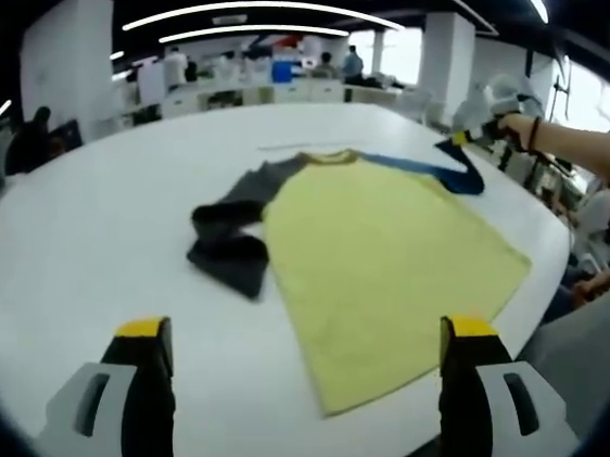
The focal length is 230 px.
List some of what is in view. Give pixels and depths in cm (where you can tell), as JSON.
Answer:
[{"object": "blue sleeve", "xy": [436, 168], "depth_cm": 48.1}, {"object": "yellow T-shirt", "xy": [382, 250], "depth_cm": 26.8}, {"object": "white table", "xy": [89, 228]}]

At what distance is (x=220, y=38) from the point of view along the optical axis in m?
4.232

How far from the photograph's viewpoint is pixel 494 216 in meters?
0.344

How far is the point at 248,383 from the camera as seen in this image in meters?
0.149

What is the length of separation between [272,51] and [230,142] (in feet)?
19.591

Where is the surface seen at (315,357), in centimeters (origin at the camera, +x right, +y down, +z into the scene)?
(0.9, 10.7, 17.0)

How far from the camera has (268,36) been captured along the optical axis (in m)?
4.547

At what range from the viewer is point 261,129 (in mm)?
636

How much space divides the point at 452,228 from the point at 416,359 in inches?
8.81

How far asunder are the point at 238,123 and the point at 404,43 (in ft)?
18.311

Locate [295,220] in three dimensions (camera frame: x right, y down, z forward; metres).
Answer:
(-0.012, -0.010, 0.303)

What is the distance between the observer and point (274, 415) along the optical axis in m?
0.130

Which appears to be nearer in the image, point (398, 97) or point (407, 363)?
point (407, 363)

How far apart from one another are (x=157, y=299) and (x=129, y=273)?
2.58 inches

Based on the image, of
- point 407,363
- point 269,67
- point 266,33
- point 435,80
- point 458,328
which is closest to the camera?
point 458,328

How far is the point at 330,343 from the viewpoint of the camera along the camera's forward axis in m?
0.180

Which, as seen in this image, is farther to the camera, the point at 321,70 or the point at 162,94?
the point at 321,70

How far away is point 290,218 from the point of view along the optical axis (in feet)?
1.000
